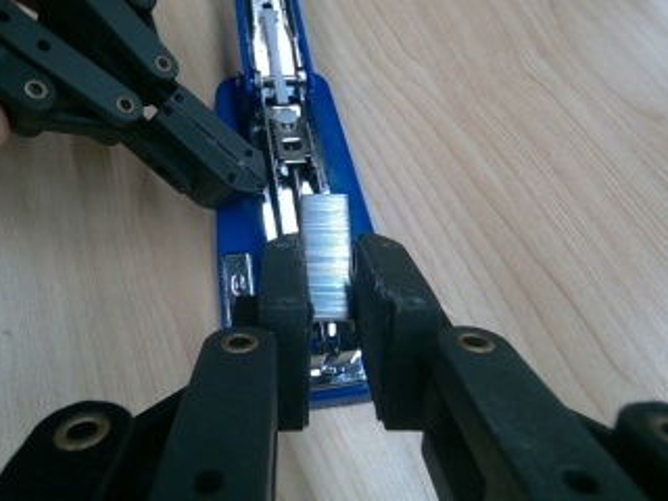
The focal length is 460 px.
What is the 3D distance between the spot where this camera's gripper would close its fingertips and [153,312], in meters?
0.073

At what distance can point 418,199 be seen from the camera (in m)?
0.185

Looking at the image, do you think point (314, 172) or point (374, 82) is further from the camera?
point (374, 82)

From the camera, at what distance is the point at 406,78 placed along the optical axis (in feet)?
0.701

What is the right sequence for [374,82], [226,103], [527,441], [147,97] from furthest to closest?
[374,82] > [226,103] > [147,97] > [527,441]

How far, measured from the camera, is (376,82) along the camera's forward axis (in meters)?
0.210

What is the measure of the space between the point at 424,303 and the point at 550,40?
0.220m

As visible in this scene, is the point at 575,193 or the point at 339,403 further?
the point at 575,193

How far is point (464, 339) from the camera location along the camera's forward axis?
0.238 feet

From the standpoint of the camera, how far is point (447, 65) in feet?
0.724

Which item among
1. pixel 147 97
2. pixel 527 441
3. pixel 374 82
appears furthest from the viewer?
pixel 374 82

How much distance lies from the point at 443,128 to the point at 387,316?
0.487 ft

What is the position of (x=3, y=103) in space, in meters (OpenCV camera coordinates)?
(-0.083, -0.037, 0.106)

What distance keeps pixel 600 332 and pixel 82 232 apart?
0.192 m

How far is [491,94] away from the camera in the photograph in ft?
0.710

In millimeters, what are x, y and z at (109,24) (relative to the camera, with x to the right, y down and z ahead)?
(-63, -64, 121)

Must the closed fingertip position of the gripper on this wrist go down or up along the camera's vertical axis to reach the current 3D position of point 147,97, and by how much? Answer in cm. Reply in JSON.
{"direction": "up", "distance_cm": 5.4}

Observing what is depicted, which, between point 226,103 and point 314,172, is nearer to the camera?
point 314,172

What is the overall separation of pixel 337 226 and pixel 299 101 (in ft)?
0.256

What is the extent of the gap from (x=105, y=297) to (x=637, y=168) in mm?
225

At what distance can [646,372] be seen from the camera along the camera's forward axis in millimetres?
168

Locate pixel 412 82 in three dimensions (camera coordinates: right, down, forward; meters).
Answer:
(0.036, -0.078, 0.213)

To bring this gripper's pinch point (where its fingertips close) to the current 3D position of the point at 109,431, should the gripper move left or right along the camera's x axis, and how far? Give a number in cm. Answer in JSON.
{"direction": "left", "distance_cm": 2.7}

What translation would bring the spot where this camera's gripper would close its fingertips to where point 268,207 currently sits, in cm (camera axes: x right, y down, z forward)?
(-2.0, -2.0, 3.4)

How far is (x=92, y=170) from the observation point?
0.560 ft

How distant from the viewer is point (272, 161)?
147 millimetres

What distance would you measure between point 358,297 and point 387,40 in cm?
17.3
